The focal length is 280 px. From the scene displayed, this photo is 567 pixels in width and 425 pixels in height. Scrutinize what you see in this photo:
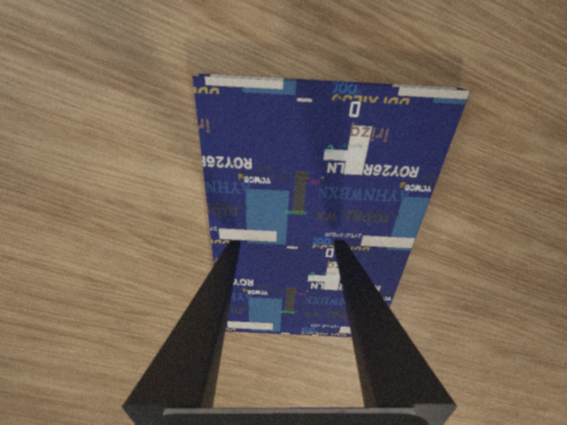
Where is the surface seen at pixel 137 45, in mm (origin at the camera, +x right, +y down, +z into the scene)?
(-75, -86, 145)

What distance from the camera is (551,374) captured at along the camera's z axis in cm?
29.9

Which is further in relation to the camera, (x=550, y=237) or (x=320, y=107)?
(x=550, y=237)

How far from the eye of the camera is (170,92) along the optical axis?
157 millimetres

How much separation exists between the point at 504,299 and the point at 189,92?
0.957ft

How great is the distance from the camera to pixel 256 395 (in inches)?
13.17

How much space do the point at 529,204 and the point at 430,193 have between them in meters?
0.078

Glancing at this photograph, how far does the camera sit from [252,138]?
0.158 meters

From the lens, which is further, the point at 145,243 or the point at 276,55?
the point at 145,243

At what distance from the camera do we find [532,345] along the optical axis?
0.273 meters

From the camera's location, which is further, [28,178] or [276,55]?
[28,178]

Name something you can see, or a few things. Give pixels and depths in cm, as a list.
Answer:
- book [316, 188]: 17.3 cm

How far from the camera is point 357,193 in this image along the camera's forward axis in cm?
17.5

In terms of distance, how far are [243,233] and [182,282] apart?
0.085 m

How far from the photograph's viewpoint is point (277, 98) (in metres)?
0.146

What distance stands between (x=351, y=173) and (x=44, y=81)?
0.589 feet

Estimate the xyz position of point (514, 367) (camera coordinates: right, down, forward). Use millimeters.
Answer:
(241, 163, 294)

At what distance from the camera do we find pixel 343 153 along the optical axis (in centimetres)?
16.1
